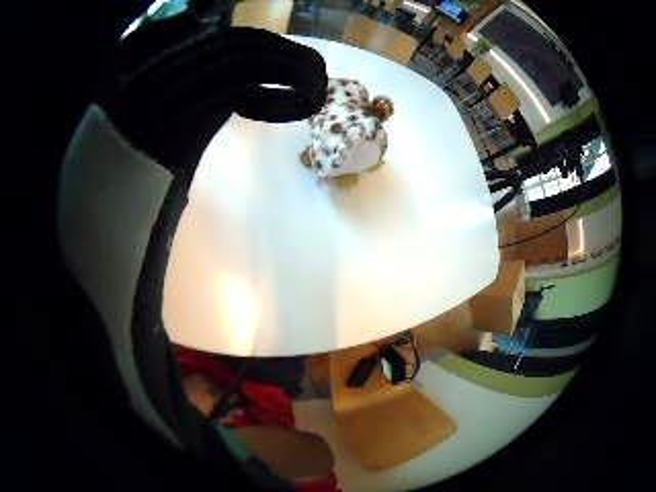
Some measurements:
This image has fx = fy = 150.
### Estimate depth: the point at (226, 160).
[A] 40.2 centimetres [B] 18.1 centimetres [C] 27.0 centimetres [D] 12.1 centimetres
B

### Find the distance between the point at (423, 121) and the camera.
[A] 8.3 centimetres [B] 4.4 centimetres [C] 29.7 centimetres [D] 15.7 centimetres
C

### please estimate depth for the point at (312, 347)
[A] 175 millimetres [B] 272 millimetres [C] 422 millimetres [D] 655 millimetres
A

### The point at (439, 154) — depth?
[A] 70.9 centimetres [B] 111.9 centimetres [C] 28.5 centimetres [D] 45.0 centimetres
C

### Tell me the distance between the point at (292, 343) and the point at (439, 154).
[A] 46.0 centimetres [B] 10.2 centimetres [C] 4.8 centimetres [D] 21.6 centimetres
A

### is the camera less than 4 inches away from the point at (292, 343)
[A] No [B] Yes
A

